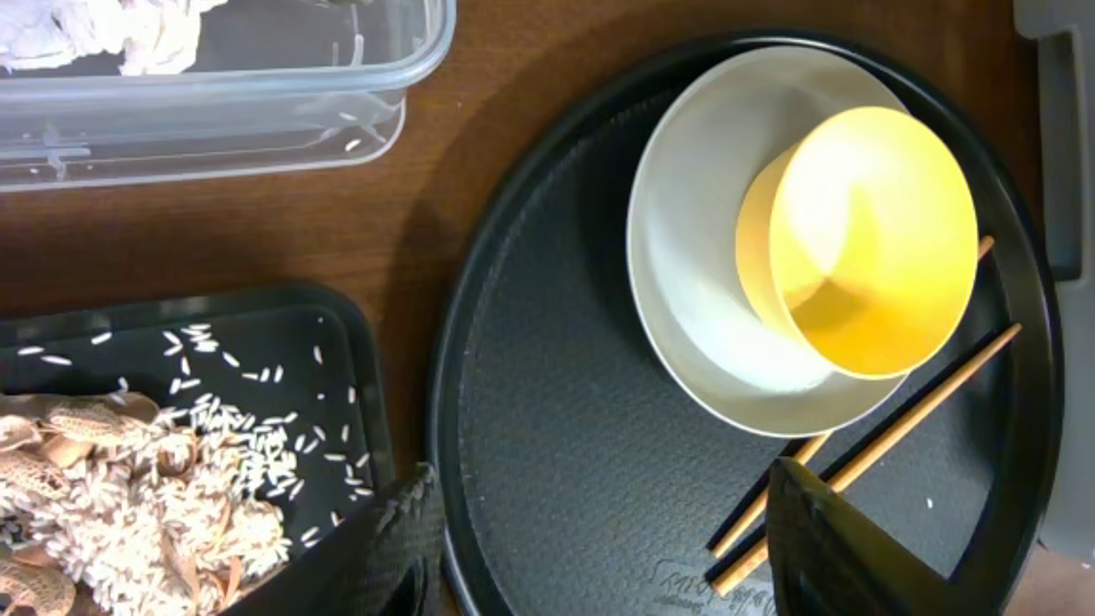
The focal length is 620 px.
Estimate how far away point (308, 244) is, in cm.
24.3
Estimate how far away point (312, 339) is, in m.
0.242
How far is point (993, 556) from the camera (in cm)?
35.9
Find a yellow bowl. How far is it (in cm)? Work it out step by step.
Location: (856, 227)
Edges: (763, 171), (967, 303)
Apparent span = √((967 − 763)² + (303 − 171)²) = 243 px
True span ≈ 11.7 cm
Depth = focal length × true span / apparent span = 620 × 11.7 / 243 = 29.9 cm
